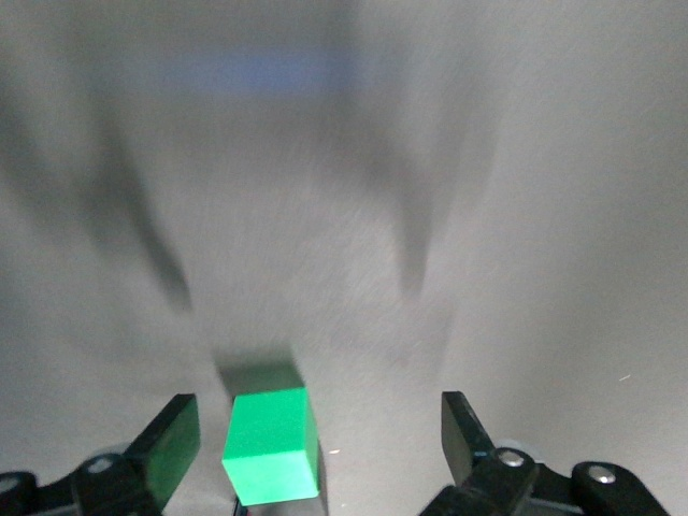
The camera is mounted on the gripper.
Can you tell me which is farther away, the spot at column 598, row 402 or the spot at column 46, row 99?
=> the spot at column 598, row 402
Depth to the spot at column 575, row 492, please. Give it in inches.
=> 3.8 inches
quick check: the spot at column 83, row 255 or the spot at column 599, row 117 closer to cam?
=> the spot at column 599, row 117
